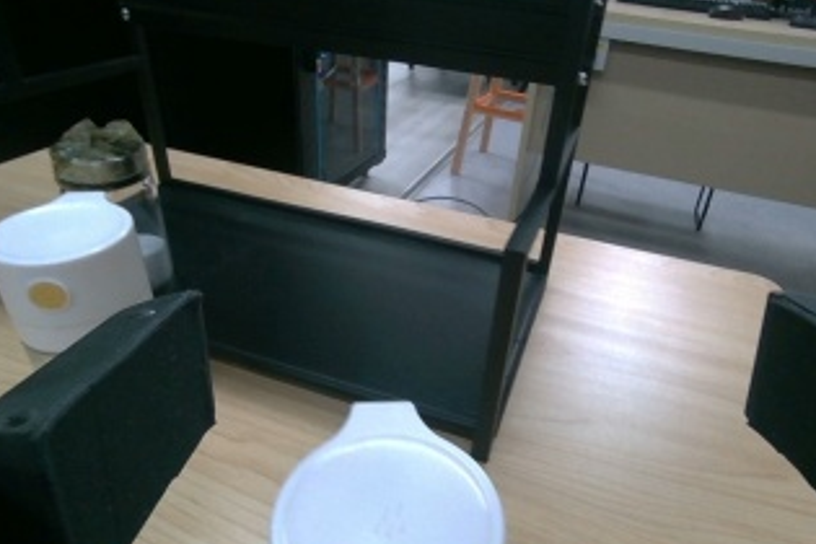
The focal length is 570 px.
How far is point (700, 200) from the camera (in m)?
2.279
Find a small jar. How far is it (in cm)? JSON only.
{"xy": [99, 154], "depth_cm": 35.4}
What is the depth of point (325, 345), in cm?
37.5
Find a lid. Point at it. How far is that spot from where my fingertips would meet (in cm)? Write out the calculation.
Where the fingertips would meet: pixel (475, 304), depth ≈ 11.2 cm
Lid: pixel (389, 514), depth ≈ 14.2 cm
Forward = object depth - fingertip depth = 14.2 - 11.2 = 3.0 cm
Right of the fingertips ≈ -1.9 cm
Down from the fingertips ≈ 5.5 cm
Straight-line distance = sqrt(forward^2 + right^2 + down^2) = sqrt(3.0^2 + (-1.9)^2 + 5.5^2) = 6.5 cm
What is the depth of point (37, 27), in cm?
109.2
